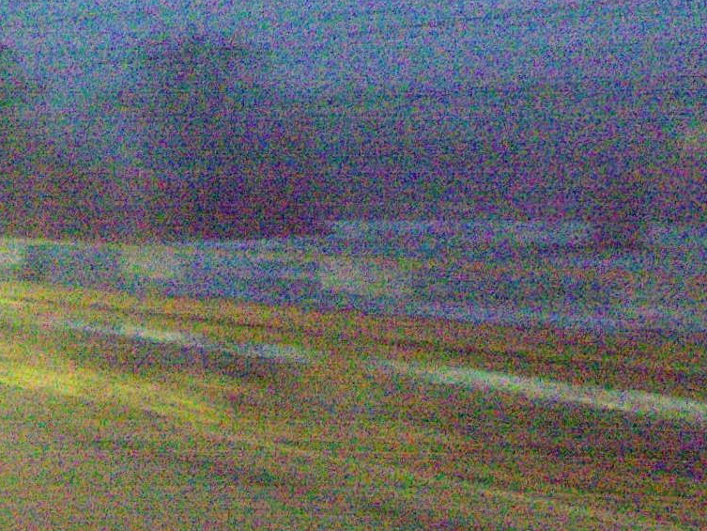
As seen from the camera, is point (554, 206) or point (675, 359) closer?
point (554, 206)

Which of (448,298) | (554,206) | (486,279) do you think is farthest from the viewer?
(486,279)

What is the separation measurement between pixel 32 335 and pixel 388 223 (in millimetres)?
21114

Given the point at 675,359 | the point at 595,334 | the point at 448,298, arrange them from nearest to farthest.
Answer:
the point at 675,359, the point at 595,334, the point at 448,298

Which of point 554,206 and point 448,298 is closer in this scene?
point 554,206

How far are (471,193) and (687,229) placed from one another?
1.54 meters

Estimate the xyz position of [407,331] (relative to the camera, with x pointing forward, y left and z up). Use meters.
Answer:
(23.45, -1.25, -1.50)

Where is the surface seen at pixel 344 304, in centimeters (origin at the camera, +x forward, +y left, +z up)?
(2742, 32, -108)

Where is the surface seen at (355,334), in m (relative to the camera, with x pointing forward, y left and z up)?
(23.72, 0.00, -1.62)

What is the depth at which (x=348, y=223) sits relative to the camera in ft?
26.7

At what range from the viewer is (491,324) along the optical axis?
79.4 feet

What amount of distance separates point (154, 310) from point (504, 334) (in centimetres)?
1032

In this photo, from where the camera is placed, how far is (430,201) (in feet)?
25.1

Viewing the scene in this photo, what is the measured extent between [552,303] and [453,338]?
696 centimetres

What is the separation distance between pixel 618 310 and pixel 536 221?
69.4 feet

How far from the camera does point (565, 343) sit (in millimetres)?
21729

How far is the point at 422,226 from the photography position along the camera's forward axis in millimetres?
7803

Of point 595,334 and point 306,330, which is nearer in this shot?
point 595,334

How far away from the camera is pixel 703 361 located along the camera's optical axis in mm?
20178

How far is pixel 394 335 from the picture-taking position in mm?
23244

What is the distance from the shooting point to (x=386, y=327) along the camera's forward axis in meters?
23.9

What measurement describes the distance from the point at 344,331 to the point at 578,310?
675 cm

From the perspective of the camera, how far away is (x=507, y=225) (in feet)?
23.9
